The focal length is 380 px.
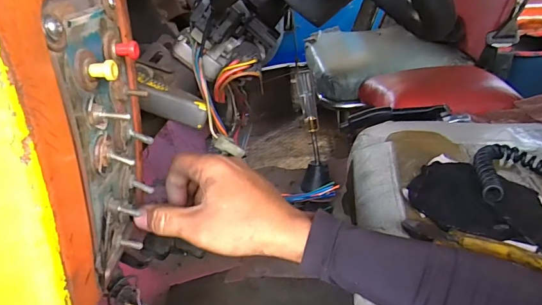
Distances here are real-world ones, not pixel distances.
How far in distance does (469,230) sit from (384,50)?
1.05 metres

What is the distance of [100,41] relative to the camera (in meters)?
0.26

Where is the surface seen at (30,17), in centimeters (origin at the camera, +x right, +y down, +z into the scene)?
(-11.6, -6.5, 18.8)

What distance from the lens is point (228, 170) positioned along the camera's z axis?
312mm

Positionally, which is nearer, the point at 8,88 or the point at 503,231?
the point at 8,88

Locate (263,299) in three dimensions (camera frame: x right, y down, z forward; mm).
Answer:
(-15, 324, 832)

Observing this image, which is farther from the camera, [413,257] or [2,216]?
[413,257]

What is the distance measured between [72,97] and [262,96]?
157.2cm

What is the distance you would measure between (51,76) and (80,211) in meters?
0.09

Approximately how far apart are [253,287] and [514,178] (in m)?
0.57

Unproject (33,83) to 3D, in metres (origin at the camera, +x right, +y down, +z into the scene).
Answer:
(-0.115, -0.034, 0.190)

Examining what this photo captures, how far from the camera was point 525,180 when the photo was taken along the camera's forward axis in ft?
1.69

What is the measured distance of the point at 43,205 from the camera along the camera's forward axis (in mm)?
204

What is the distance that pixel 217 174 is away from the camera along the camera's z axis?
0.31m

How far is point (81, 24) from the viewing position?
239mm

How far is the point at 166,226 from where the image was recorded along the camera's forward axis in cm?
30.2

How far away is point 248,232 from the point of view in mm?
291

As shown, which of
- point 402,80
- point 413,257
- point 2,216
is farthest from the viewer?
point 402,80

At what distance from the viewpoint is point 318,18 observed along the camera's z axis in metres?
0.37

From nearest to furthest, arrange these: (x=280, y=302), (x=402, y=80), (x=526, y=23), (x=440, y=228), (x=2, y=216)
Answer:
(x=2, y=216)
(x=440, y=228)
(x=280, y=302)
(x=402, y=80)
(x=526, y=23)

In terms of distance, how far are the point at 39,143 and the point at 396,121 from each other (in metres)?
0.68

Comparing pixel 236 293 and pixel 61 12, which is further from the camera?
pixel 236 293

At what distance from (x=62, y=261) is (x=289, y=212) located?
15.9 cm
